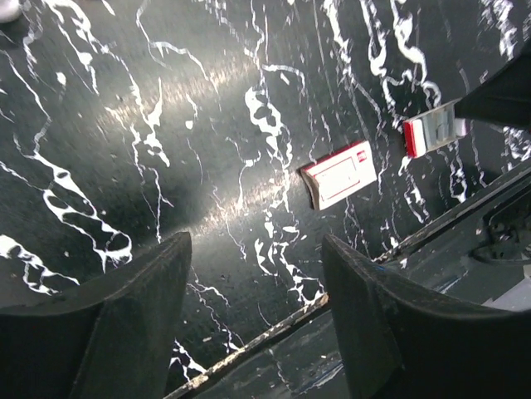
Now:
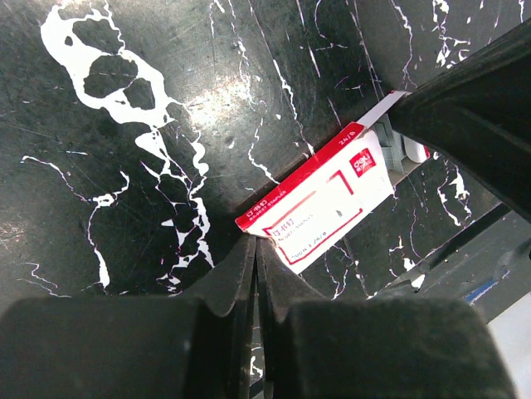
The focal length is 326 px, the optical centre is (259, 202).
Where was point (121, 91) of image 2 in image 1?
[264, 118]
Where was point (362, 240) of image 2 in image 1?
[364, 216]
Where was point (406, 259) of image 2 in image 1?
[391, 238]
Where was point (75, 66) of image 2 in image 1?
[251, 107]
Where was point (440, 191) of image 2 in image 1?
[406, 196]
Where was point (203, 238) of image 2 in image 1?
[285, 193]
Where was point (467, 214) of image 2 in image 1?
[426, 216]
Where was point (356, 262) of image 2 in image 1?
[361, 231]
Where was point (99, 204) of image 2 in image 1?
[246, 164]
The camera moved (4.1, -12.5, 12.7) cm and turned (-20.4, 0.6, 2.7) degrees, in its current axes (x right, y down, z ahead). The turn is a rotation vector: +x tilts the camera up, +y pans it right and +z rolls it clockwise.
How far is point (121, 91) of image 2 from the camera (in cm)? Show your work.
Match in image 1: (264, 118)
Lens distortion: small
Without the rotation = (264, 118) rotated by (20.4, -0.6, -2.7) degrees = (253, -25)
Parallax in x = 253 − 121 = 132 px
Pixels from centre = 253 − 259 = -6 px
Depth = (focal length × move right − pixels from centre × move ahead) / parallax = (326 × 4.1 − (-6) × 12.7) / 132 = (1336.6 − (-76.2)) / 132 = 1412.8 / 132 = 10.7 cm
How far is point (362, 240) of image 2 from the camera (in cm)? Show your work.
Match in image 1: (364, 216)
Lens distortion: small
Without the rotation = (364, 216) rotated by (20.4, -0.6, -2.7) degrees = (363, 91)
Parallax in y = 91 − 240 = -149 px
Pixels from centre = 91 − 202 = -111 px
Depth = (focal length × move down − pixels from centre × move ahead) / parallax = (326 × (-12.5) − (-111) × 12.7) / (-149) = (-4075 − (-1409.7)) / (-149) = -2665.3 / (-149) = 17.9 cm
